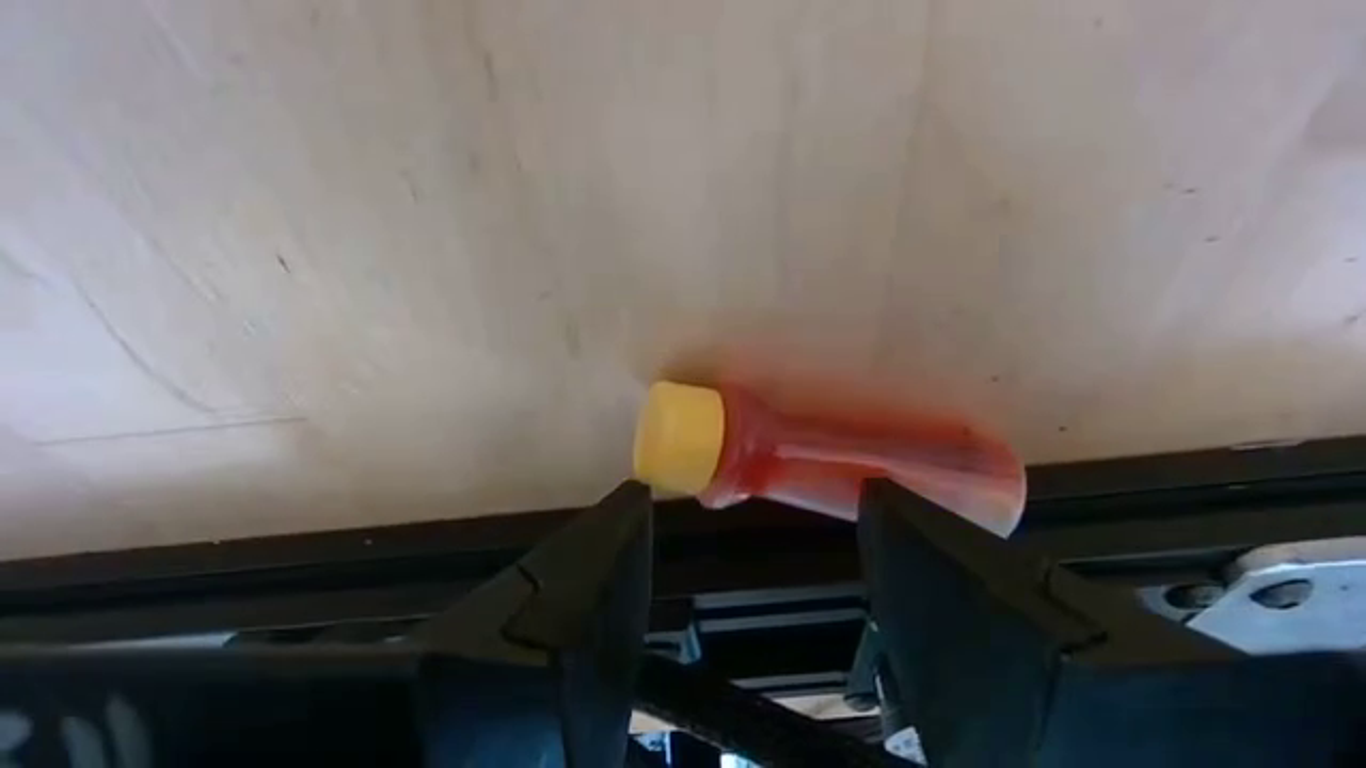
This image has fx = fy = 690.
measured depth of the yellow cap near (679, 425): 10.3 cm
